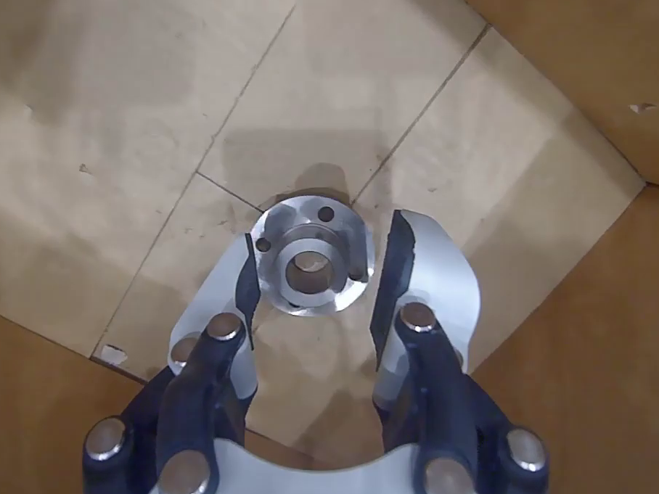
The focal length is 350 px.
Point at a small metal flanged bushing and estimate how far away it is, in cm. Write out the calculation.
Location: (313, 248)
Edge pixels: (305, 195), (324, 314)
Size in the image = √((324 - 305)² + (314 - 195)²) = 121 px
Real size ≈ 5.5 cm
Distance = focal length · real size / size in the image = 350 · 5.5 / 121 = 15.9 cm
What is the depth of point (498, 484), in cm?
6.2
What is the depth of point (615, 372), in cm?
12.9
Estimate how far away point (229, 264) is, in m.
0.11
